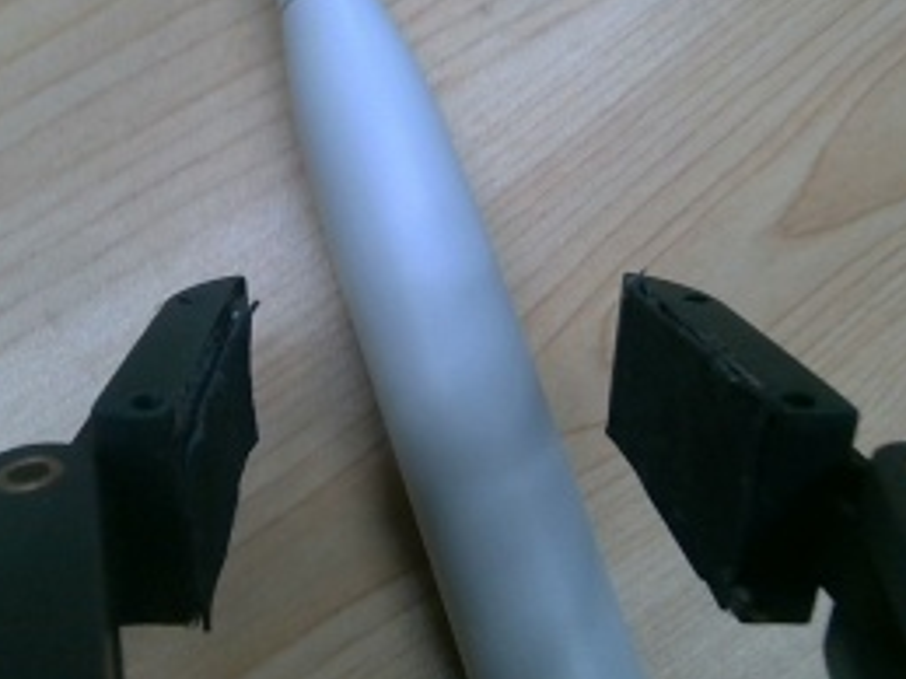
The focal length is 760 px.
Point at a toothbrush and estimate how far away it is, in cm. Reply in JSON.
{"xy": [480, 449], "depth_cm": 11.0}
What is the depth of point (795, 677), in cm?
12.7
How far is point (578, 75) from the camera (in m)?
0.14
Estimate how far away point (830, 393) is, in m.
0.07
